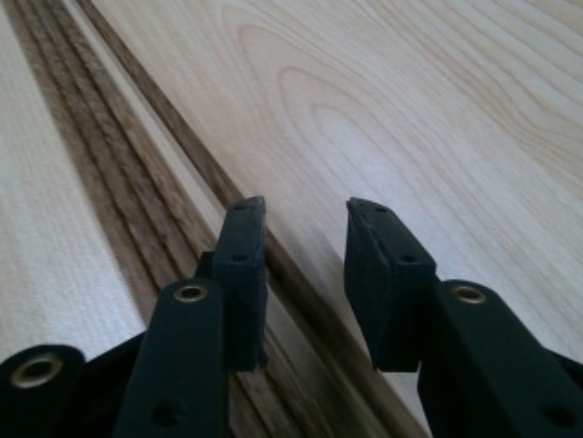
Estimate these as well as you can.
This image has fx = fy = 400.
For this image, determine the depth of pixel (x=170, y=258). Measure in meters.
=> approx. 0.115 meters
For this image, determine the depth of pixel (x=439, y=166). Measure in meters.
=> approx. 0.128 meters
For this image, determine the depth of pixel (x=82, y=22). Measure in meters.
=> approx. 0.164 meters
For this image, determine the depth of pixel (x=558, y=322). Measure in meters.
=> approx. 0.106 meters
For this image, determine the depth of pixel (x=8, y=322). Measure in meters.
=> approx. 0.108 meters
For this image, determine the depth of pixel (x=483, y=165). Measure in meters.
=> approx. 0.128 meters
